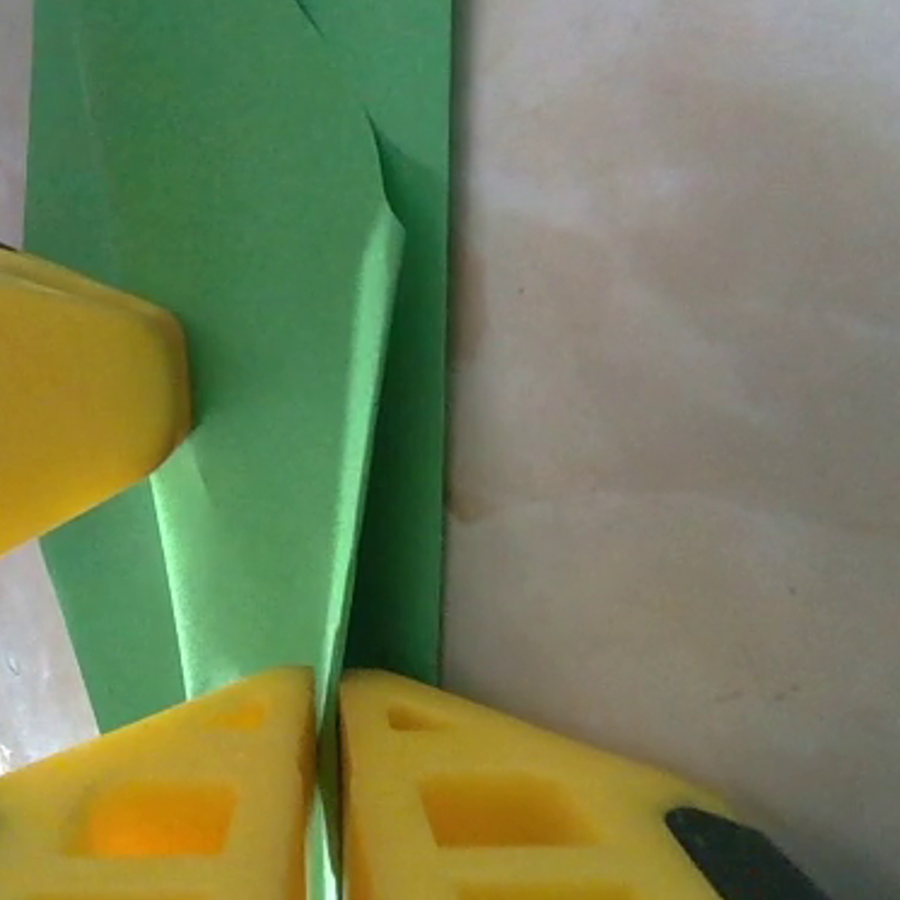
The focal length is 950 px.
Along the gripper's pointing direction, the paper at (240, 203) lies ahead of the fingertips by 0.033 metres.
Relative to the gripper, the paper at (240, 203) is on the left.
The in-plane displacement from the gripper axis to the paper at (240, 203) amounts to 0.011 metres left and 0.042 metres up.
